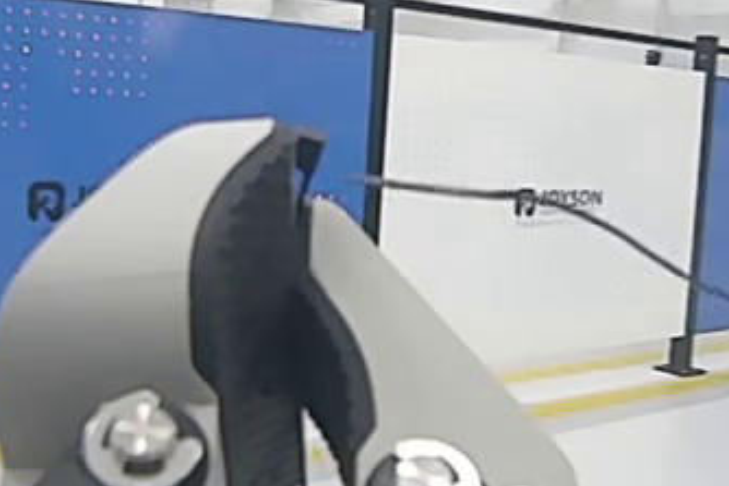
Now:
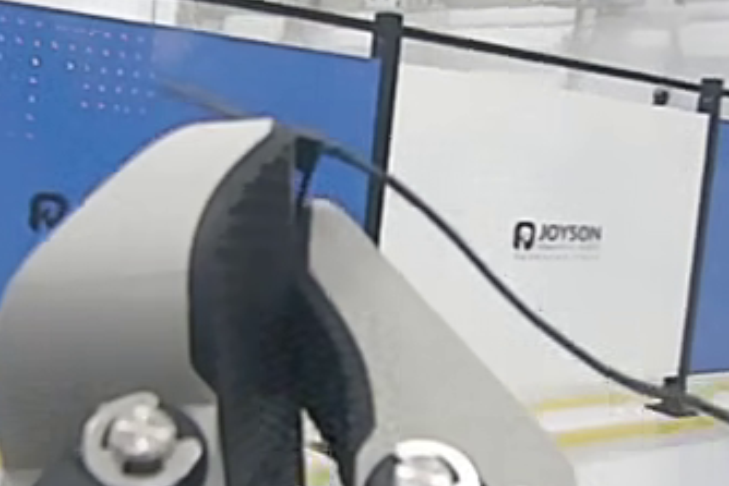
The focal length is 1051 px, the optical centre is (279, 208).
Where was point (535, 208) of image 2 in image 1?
[535, 174]
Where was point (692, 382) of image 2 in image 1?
[699, 341]
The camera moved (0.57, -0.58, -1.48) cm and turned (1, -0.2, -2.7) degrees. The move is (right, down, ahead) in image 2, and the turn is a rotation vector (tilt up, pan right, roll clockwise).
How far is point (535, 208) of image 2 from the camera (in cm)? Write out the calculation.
Match in image 1: (535, 174)
Lens distortion: small
Without the rotation = (535, 174) rotated by (-1, 0.2, 2.7) degrees = (540, 205)
Disparity in x = 540 - 535 = 5 px, too small to triangulate
Depth by eye ≈ 306.2 cm
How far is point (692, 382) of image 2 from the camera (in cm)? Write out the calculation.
Match in image 1: (699, 341)
Lens distortion: small
Without the rotation = (699, 341) rotated by (-1, 0.2, 2.7) degrees = (697, 380)
Disparity in x = 697 - 692 = 5 px, too small to triangulate
Depth by eye ≈ 360.9 cm
